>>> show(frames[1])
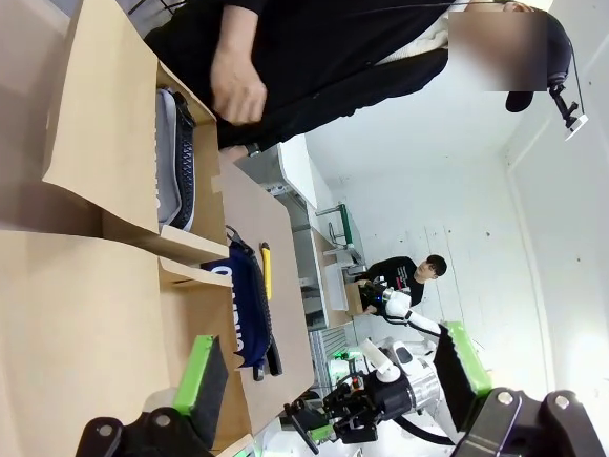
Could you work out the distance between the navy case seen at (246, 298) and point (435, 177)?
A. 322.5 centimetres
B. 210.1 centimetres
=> A
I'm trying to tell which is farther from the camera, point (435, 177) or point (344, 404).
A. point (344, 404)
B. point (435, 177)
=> B
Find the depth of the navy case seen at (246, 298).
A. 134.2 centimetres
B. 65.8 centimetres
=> B
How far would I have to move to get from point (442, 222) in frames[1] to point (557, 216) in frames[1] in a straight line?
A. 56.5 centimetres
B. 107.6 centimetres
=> B
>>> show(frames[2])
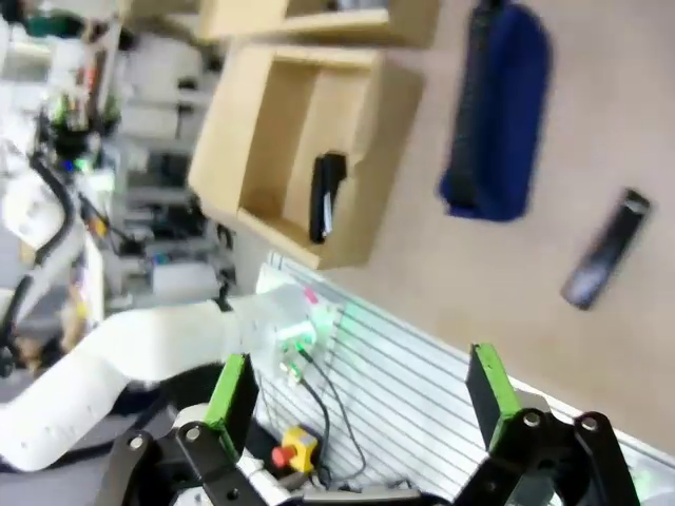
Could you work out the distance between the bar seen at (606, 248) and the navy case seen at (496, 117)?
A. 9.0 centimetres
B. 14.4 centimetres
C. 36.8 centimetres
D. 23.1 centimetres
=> B
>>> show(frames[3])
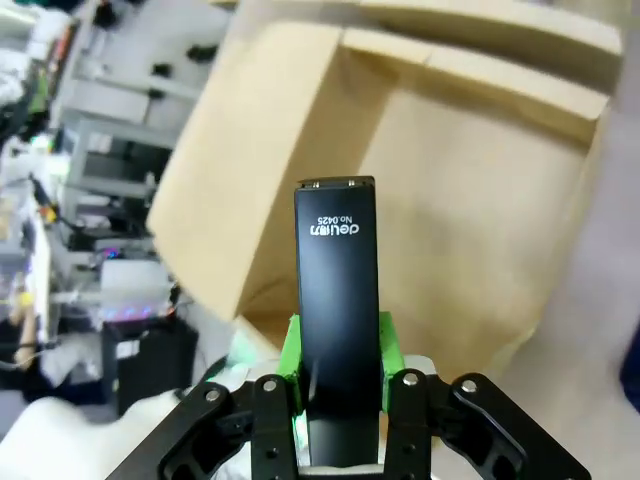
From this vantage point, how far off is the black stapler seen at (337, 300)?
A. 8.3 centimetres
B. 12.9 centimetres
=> B
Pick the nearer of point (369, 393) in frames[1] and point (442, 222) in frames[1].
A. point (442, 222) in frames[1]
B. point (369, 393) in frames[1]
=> B
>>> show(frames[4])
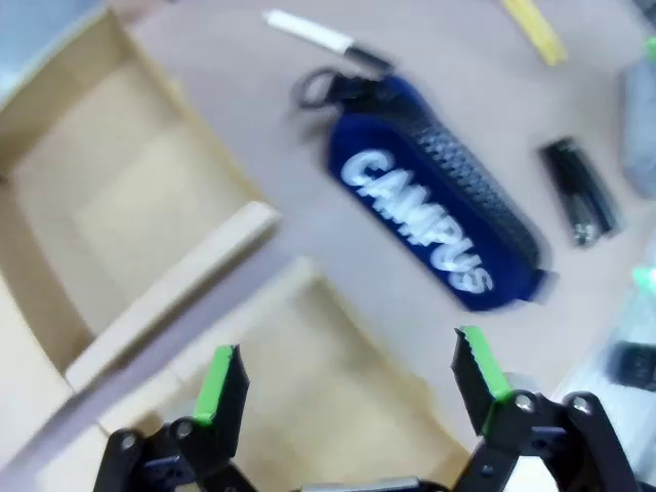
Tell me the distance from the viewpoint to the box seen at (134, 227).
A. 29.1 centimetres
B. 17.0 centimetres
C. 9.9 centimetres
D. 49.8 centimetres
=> A
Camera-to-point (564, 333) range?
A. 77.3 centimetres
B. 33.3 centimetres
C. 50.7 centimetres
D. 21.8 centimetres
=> B
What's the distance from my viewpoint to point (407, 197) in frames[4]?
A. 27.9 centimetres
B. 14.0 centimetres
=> A
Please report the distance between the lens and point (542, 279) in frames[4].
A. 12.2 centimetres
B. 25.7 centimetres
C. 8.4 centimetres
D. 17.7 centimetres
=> B
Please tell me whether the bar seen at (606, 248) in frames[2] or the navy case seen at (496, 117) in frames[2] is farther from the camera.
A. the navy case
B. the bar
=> A
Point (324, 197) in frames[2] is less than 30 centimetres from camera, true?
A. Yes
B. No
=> B
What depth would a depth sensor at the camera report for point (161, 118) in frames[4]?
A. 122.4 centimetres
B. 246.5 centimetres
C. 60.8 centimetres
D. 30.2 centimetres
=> D
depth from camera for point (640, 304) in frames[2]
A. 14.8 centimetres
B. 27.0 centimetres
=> B
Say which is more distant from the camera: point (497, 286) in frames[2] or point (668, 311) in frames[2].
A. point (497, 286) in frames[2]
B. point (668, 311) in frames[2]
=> A
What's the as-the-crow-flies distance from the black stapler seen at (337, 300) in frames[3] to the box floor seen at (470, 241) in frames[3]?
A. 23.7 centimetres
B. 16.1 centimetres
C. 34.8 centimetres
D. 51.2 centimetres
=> B
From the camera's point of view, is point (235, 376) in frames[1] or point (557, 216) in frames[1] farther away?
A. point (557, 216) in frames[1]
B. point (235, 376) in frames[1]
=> A
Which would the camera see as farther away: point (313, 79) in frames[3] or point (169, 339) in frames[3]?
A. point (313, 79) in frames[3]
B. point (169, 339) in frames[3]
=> B
